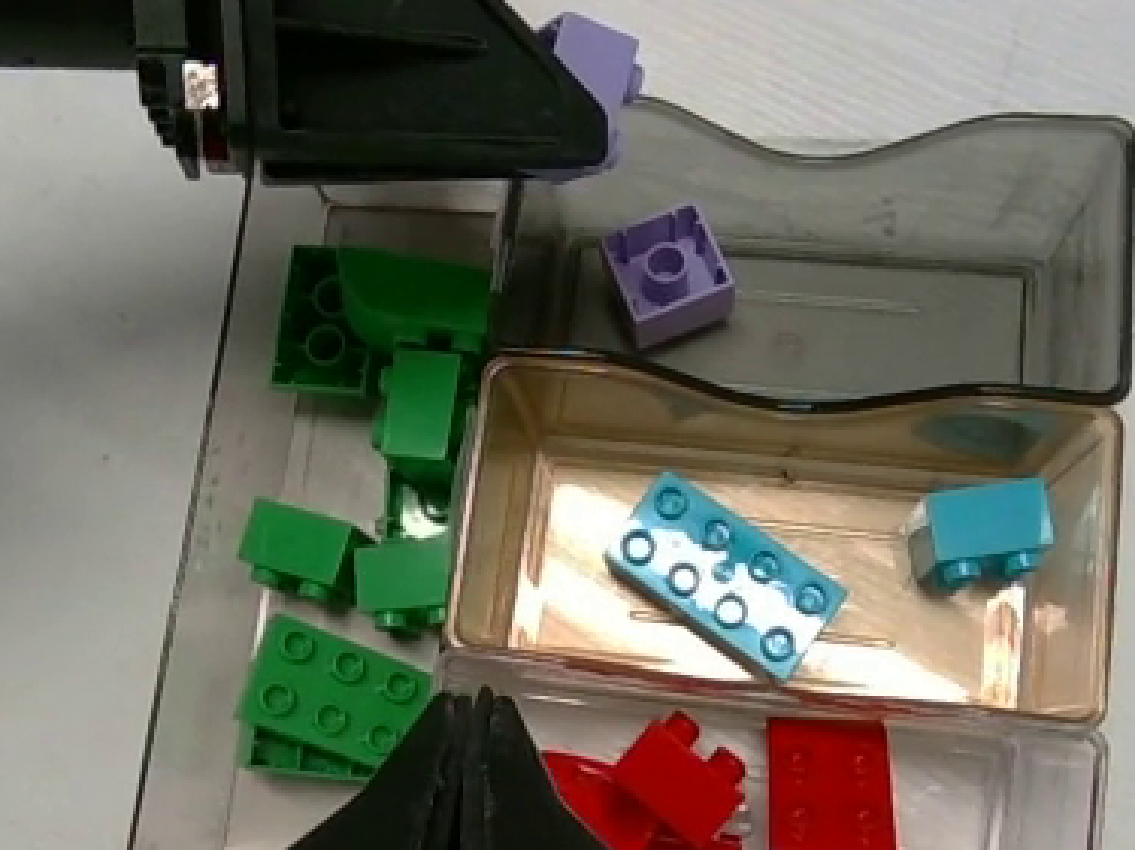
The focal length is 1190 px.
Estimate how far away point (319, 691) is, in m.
0.336
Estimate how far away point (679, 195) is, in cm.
35.9
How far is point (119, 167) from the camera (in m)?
0.415
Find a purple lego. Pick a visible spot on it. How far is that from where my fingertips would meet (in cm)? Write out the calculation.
Where the fingertips would meet: at (474, 724), depth: about 14.9 cm
Purple lego: at (667, 264), depth: about 36.3 cm
Ahead = object depth - fingertip depth = 36.3 - 14.9 = 21.4 cm
Right of the fingertips: about 5.0 cm
Down from the fingertips: about -11.7 cm
Distance = sqrt(ahead^2 + right^2 + down^2) = sqrt(21.4^2 + 5.0^2 + (-11.7)^2) = 24.9 cm
